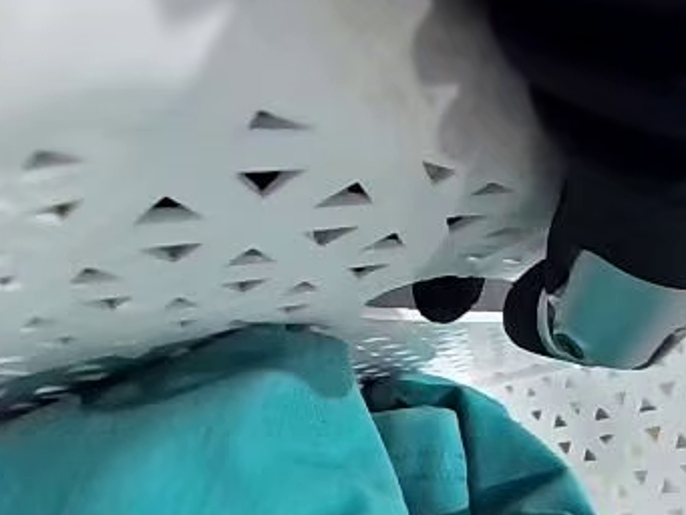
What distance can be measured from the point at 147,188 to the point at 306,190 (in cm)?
1.8

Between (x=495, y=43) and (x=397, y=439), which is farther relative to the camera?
(x=397, y=439)

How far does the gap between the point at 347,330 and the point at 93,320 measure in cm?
5.2

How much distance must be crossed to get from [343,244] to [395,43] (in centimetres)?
3.5

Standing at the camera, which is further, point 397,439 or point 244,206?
point 397,439

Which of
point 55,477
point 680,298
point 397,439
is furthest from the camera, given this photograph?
point 397,439

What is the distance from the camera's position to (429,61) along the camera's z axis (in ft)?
0.203

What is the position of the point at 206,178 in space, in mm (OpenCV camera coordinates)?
(-15, -9, 68)

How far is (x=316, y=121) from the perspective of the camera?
0.063m

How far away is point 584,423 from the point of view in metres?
0.215

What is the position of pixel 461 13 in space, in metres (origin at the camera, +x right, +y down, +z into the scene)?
(0.012, -0.025, 0.060)

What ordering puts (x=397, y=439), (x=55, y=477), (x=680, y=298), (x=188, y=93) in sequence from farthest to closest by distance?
1. (x=397, y=439)
2. (x=55, y=477)
3. (x=680, y=298)
4. (x=188, y=93)

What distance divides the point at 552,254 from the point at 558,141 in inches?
0.71

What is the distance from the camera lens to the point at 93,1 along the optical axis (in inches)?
1.90

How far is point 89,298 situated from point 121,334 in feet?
0.053

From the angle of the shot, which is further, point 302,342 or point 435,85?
point 302,342

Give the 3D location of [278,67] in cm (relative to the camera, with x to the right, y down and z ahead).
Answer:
(-0.6, -1.8, 5.7)

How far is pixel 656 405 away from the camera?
0.200 metres

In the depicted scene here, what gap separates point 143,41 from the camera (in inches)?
2.02

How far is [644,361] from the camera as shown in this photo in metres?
0.096

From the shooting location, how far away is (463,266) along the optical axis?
104mm

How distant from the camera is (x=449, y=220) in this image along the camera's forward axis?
0.088 m

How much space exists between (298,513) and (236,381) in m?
0.024
